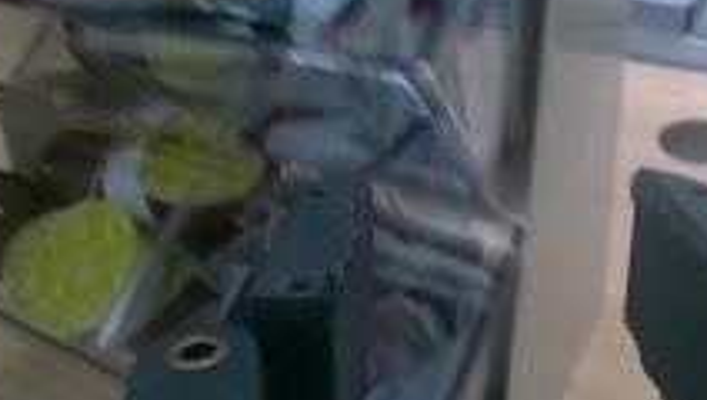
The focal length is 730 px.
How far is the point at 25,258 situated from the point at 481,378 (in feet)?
0.622

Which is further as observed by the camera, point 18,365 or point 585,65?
point 18,365

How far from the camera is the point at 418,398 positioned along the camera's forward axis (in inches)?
8.95

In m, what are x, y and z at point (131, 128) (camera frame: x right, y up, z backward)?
(-0.100, 0.033, -0.346)

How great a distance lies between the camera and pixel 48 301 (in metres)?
0.290

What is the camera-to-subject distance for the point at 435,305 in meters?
0.243

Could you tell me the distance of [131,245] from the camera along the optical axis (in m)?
0.284

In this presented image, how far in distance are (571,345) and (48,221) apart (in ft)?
0.741

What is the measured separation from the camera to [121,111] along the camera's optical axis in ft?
1.109

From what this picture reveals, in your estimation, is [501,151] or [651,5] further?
[651,5]

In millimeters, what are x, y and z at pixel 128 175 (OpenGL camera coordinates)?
(-96, 11, -330)

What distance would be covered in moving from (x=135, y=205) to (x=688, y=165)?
311 millimetres

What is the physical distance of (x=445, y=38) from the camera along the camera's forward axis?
151mm

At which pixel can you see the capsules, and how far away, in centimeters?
(75, 255), 29.4 centimeters

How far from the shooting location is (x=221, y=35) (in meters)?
0.181

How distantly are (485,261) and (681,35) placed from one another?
70.06 inches

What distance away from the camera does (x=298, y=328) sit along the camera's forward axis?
7.3 centimetres

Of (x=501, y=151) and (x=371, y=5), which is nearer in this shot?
(x=371, y=5)
